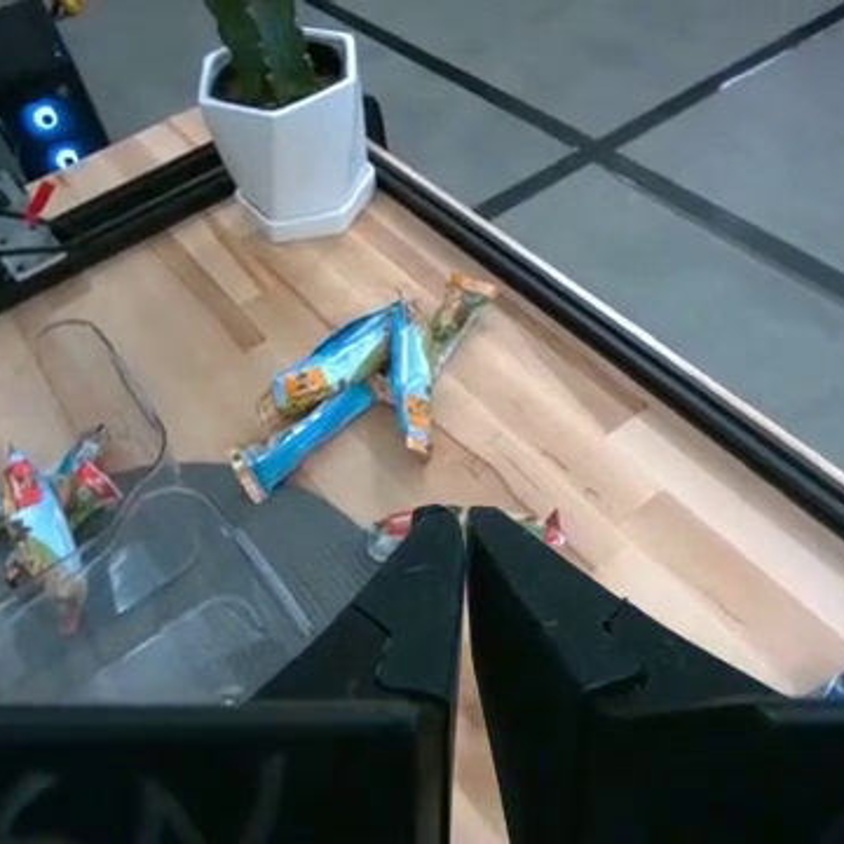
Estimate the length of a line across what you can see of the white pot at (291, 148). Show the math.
Actual span ≈ 12.3 cm
Edges: (217, 147), (361, 125)
Span in pixels = √((361 − 217)² + (147 − 125)²) = 146 px
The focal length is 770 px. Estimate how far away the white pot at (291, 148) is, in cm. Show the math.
Distance from the camera = focal length × actual span ÷ span in pixels = 770 × 12.3 ÷ 146 = 64.9 cm
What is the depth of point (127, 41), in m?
2.952
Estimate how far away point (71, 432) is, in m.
0.591
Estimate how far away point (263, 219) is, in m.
0.696
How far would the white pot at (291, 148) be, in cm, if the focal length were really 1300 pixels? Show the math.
Distance from the camera = focal length × actual span ÷ span in pixels = 1300 × 12.3 ÷ 146 = 109.5 cm
